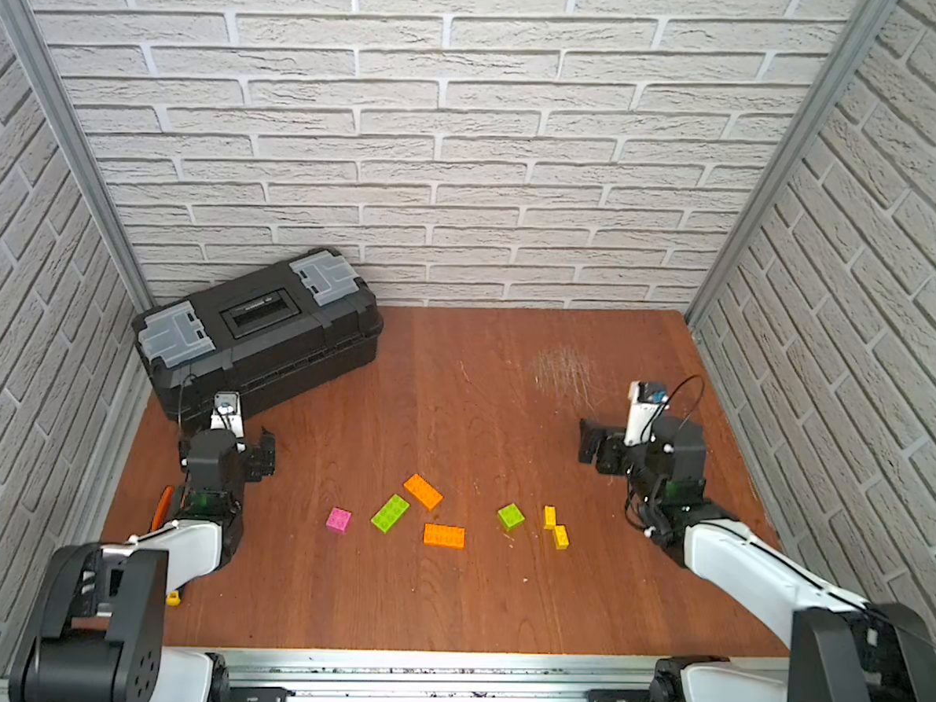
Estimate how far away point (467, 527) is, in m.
0.930
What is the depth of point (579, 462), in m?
0.853
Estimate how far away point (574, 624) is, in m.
0.840
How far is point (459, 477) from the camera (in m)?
0.989
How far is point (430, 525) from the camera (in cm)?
92.8
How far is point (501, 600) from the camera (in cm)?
85.8
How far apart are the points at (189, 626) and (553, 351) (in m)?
0.828
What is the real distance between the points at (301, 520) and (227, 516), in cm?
24.6
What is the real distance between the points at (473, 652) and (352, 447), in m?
0.390
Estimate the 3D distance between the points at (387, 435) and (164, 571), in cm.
59.5
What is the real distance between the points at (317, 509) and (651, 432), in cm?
52.6
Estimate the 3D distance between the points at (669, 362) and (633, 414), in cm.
42.9
